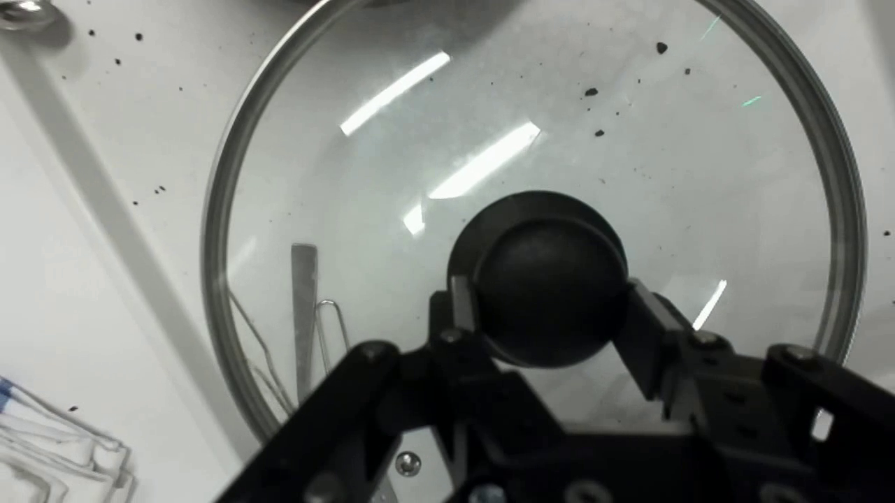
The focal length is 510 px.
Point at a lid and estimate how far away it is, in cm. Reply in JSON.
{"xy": [641, 105], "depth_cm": 29.0}
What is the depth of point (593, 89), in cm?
28.9
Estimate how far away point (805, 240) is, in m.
0.300
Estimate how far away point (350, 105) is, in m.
0.301
